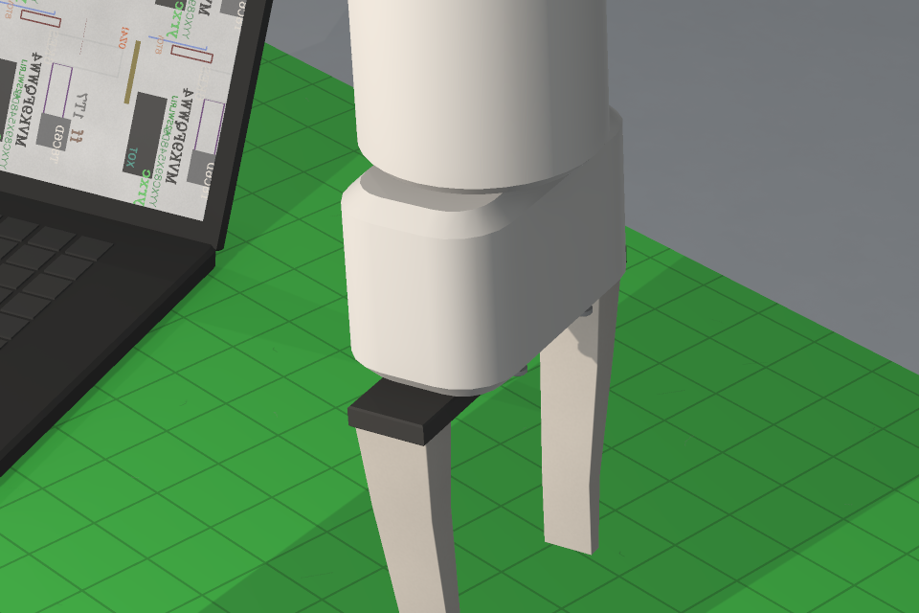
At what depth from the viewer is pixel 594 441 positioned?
0.915 meters

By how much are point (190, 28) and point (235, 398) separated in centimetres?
18.7

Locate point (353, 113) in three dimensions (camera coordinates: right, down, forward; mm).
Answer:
(-52, -95, 1655)

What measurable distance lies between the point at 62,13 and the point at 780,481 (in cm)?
40.2

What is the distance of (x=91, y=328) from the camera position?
1446 millimetres

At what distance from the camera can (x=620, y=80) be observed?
10.504ft

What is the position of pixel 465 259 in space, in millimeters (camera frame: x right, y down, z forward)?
(2, -11, 808)

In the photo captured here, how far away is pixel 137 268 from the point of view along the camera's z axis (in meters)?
1.491

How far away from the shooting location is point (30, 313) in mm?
1452

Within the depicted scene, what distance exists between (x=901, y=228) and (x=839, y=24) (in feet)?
1.357

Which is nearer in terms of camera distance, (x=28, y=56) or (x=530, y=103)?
(x=530, y=103)

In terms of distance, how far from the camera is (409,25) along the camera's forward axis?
79.4 centimetres

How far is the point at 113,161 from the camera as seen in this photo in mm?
1526

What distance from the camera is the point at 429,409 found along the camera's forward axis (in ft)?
2.715

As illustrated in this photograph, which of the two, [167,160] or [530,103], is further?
[167,160]

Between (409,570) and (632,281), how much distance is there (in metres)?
0.678

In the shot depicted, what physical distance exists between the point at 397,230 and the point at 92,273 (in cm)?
69.1

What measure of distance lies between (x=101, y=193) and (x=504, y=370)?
28.60 inches

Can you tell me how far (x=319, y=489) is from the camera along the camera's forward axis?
136.7cm

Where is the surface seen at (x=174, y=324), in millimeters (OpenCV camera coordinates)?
(-125, 8, 1475)

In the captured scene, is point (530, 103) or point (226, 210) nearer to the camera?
point (530, 103)
